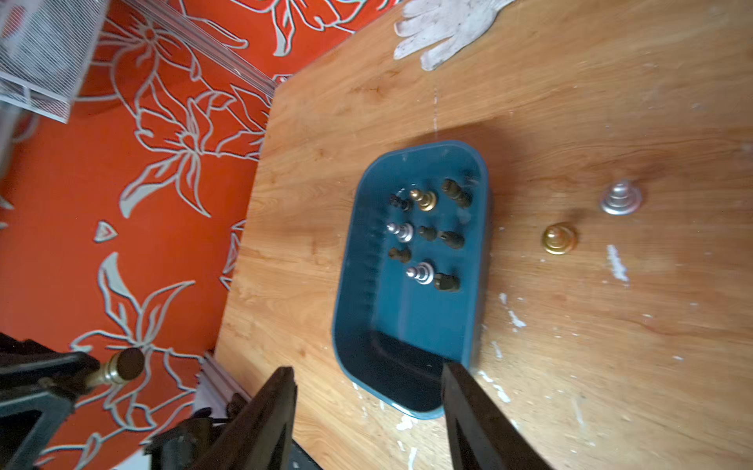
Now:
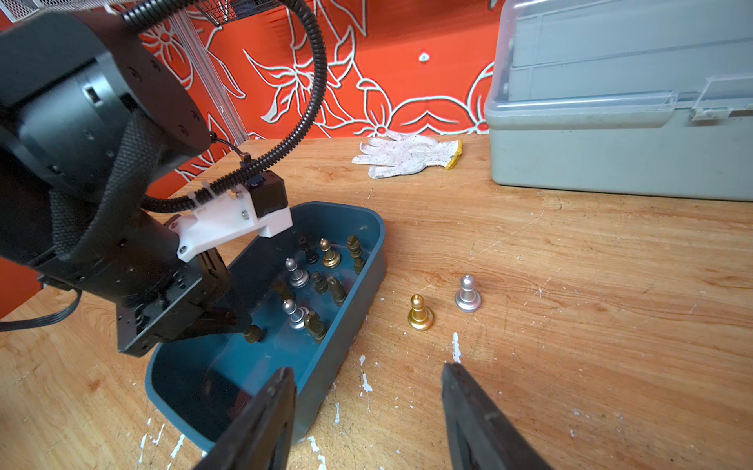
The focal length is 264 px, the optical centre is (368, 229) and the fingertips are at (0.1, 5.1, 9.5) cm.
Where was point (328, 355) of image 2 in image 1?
[477, 309]
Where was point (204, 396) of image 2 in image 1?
[382, 356]
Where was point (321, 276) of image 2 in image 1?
[429, 230]
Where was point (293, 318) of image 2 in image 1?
[420, 277]
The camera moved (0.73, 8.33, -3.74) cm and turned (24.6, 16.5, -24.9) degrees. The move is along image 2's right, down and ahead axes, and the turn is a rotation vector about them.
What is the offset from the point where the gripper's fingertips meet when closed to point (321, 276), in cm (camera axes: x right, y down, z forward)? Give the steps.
Match in image 1: (429, 230)
Lens distortion: small
With the camera's turn undone = (429, 230) rotated by (-24.6, -16.5, 24.9) degrees = (323, 359)
Shift in y = 359 - 276 = 83 px
Pixels from centre = 359 - 229 = 130 px
Depth = (focal length * move down - pixels from centre * move ahead) / shift = (264 * 8.33 - 130 * (-3.74)) / 83 = (2199.12 - (-486.2)) / 83 = 2685.32 / 83 = 32.4 cm
Right of the camera: about -5.7 cm
Down from the camera: about 5.4 cm
From the fingertips = (right, down, depth) - fingertips = (-5.7, 5.4, 32.4) - (0.1, 5.1, 9.5) = (-5.8, 0.3, 22.9) cm
If I closed now, would that point be between the fingertips? no
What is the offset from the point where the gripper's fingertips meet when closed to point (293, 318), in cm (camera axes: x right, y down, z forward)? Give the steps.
Match in image 1: (420, 277)
Lens distortion: small
With the camera's turn undone = (420, 277) rotated by (-24.6, -16.5, 24.9) degrees = (289, 414)
Shift in y = 414 - 318 = 96 px
Pixels from centre = 414 - 229 = 185 px
Depth = (focal length * move down - pixels from centre * move ahead) / shift = (264 * 8.33 - 185 * (-3.74)) / 96 = (2199.12 - (-691.9)) / 96 = 2891.02 / 96 = 30.1 cm
Right of the camera: about -8.5 cm
Down from the camera: about 9.5 cm
From the fingertips = (right, down, depth) - fingertips = (-8.5, 9.5, 30.1) - (0.1, 5.1, 9.5) = (-8.6, 4.4, 20.6) cm
If I closed now, would that point be between the fingertips? no
